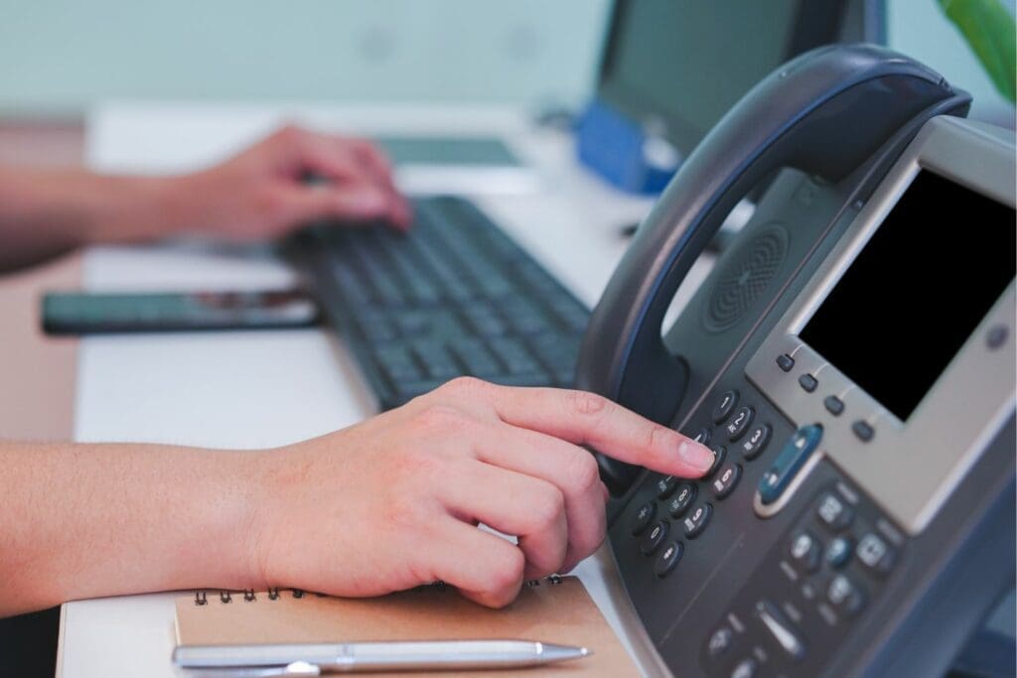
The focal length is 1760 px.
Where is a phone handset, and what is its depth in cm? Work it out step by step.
Position in the image: (717, 176)
Endpoints: (580, 386), (882, 48)
Apparent size = sqrt((882 - 580)^2 + (386 - 48)^2) = 453 px
Real size ≈ 17.8 cm
Depth = focal length * real size / apparent size = 1760 * 17.8 / 453 = 69.2 cm
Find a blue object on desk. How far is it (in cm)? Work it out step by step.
Position in the image: (625, 151)
Endpoints: (580, 120), (668, 180)
Apparent size = sqrt((668 - 580)^2 + (180 - 120)^2) = 107 px
Real size ≈ 7.3 cm
Depth = focal length * real size / apparent size = 1760 * 7.3 / 107 = 120.1 cm
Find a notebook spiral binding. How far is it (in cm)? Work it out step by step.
Position in the image: (301, 593)
Endpoints: (195, 596), (560, 581)
Apparent size = sqrt((560 - 195)^2 + (596 - 581)^2) = 365 px
Real size ≈ 13.5 cm
Depth = focal length * real size / apparent size = 1760 * 13.5 / 365 = 65.1 cm
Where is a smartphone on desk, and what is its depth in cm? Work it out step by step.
Position in the image: (176, 311)
Endpoints: (42, 313), (316, 309)
Apparent size = sqrt((316 - 42)^2 + (313 - 309)^2) = 274 px
Real size ≈ 14.1 cm
Depth = focal length * real size / apparent size = 1760 * 14.1 / 274 = 90.6 cm
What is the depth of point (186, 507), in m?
0.67
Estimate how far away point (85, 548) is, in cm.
65.8
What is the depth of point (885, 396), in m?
0.61
